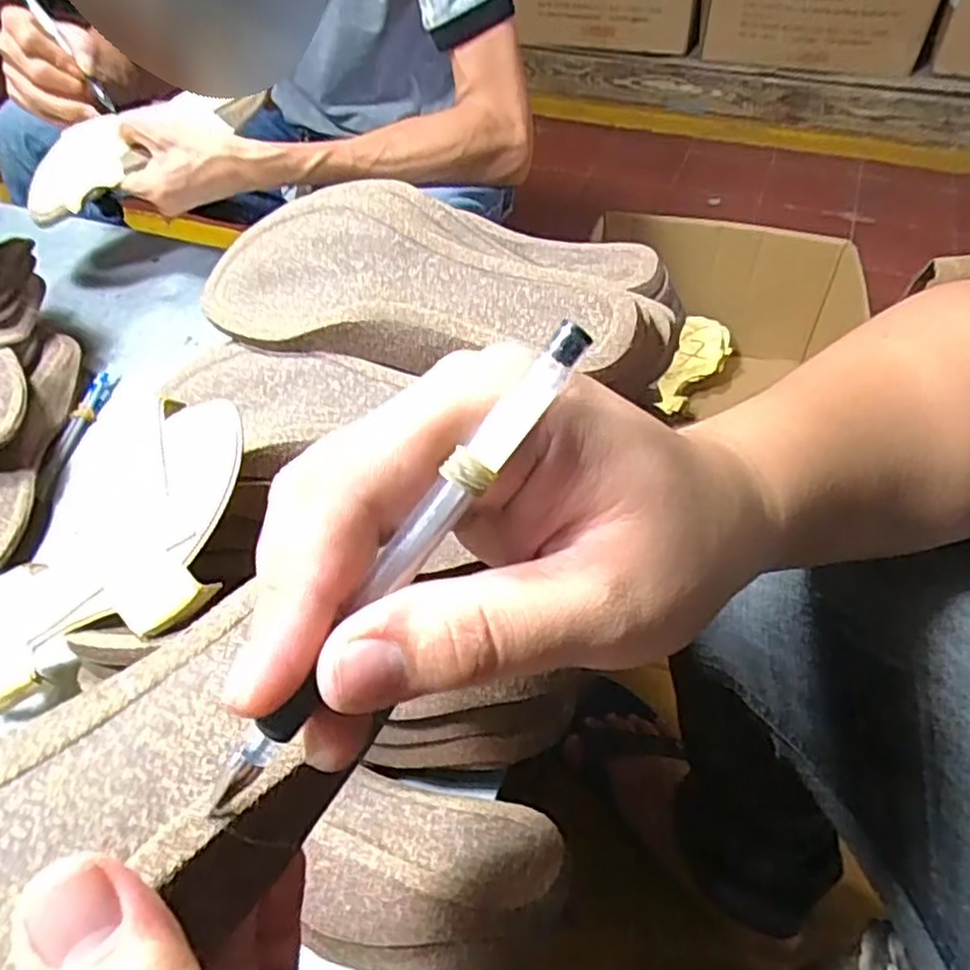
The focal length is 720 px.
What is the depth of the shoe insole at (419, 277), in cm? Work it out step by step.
Endpoints: (222, 255), (636, 329)
Actual size ≈ 21.3 cm
Apparent size = sqrt((636 - 222)^2 + (329 - 255)^2) = 421 px
Distance = focal length * actual size / apparent size = 720 * 21.3 / 421 = 36.4 cm
